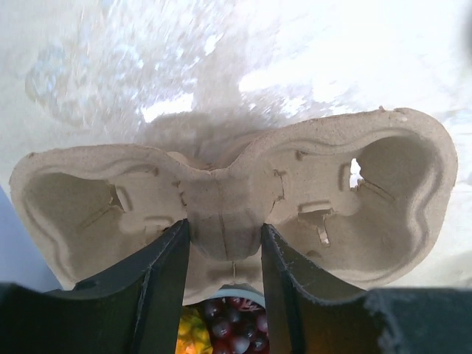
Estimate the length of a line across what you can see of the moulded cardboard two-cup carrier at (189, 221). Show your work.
Real span ≈ 21.0 cm
Edge pixels: (34, 241), (451, 188)
Apparent span = √((451 - 34)² + (241 - 188)²) = 420 px
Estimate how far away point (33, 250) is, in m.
0.314
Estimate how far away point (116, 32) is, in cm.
26.1
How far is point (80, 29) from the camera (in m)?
0.257
